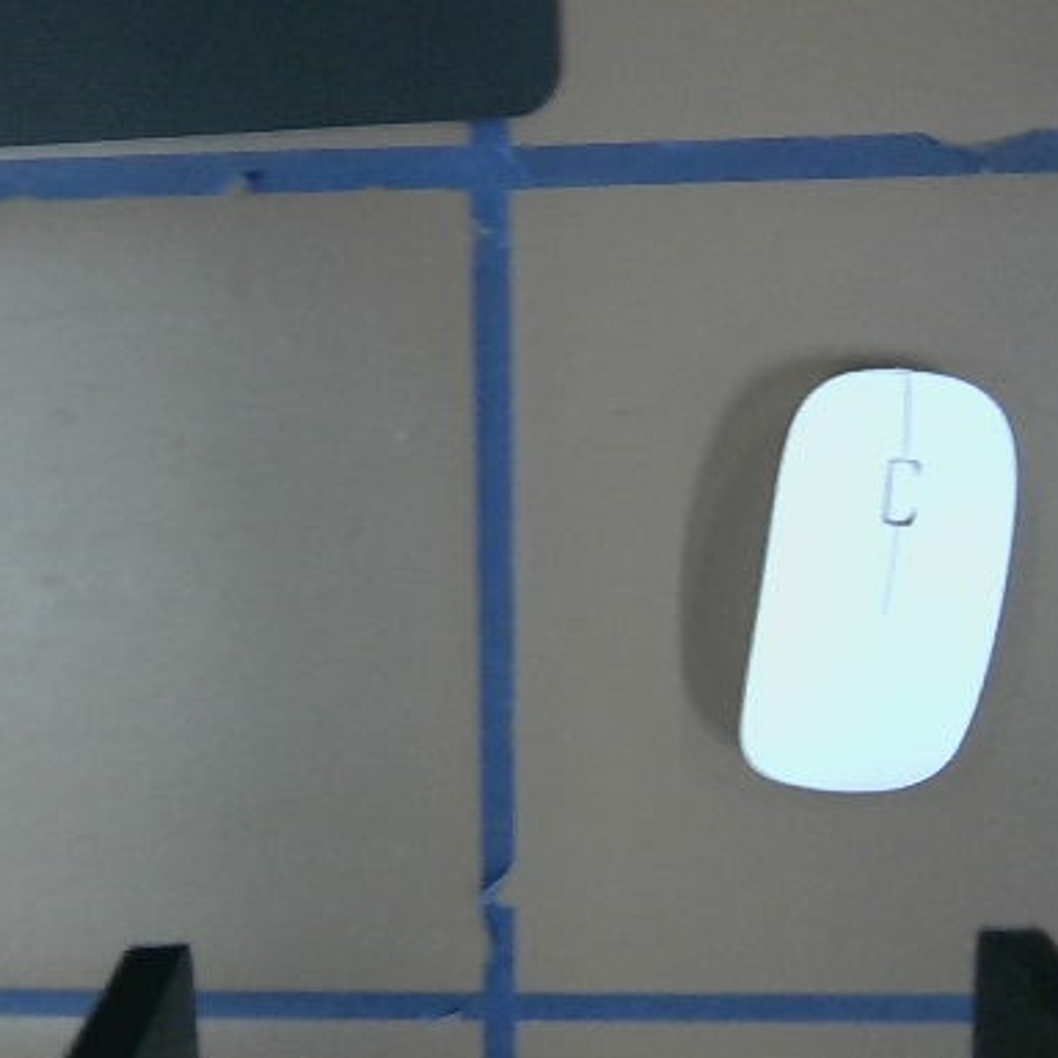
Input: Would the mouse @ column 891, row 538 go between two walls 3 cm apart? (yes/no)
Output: no
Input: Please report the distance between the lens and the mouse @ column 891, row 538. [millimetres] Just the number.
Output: 305
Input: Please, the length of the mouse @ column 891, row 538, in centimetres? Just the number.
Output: 11.2
